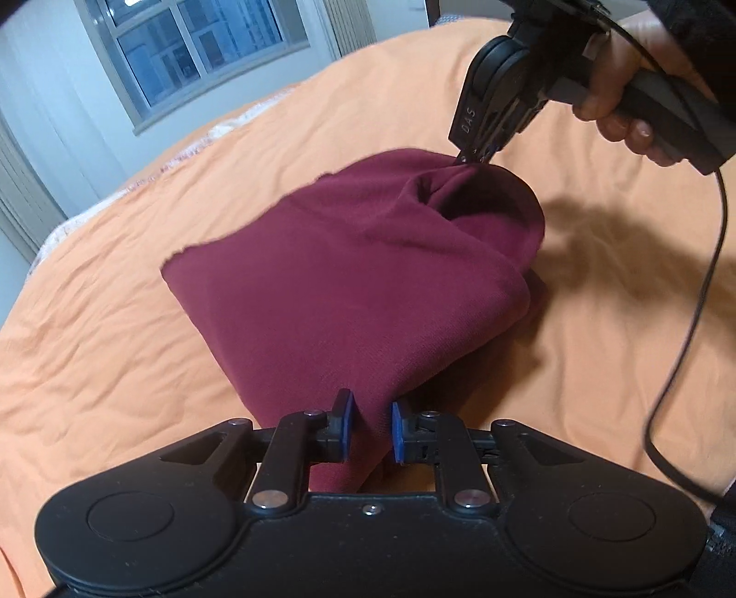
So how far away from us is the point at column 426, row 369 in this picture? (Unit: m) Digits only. 0.161
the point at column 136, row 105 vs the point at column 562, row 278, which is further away point at column 136, row 105
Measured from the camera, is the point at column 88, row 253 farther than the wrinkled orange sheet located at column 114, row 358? Yes
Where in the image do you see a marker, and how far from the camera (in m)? Marker not visible
